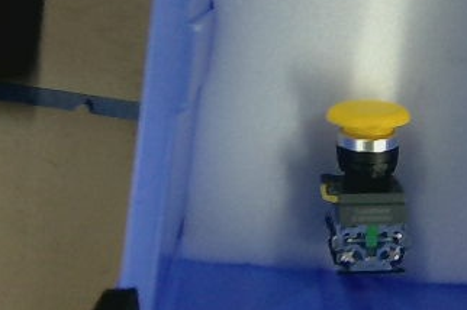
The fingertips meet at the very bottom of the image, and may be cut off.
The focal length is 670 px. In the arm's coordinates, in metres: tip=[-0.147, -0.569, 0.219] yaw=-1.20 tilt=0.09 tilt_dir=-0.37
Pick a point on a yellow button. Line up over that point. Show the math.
Yellow button: pixel (361, 118)
Going straight down, the gripper lands at: (295, 159)
Offset right in the picture ≈ 0.029 m
Offset up in the picture ≈ 0.024 m
Picture right, in the arm's axes = (cos(yaw), sin(yaw)) = (cos(-1.20), sin(-1.20)) = (0.362, -0.932)
Picture up, in the arm's axes = (-sin(yaw), cos(yaw)) = (0.932, 0.362)
Move = offset right * picture right + offset up * picture up = 0.029 * (0.362, -0.932) + 0.024 * (0.932, 0.362) = (0.033, -0.018) m
Goal = tip + move = (-0.147, -0.569) + (0.033, -0.018) = (-0.114, -0.587) m
Distance to move = sqrt(0.033^2 + (-0.018)^2) = 0.038 m
Lined up before moving (within 0.02 m)? 0.038 >= 0.02, so no
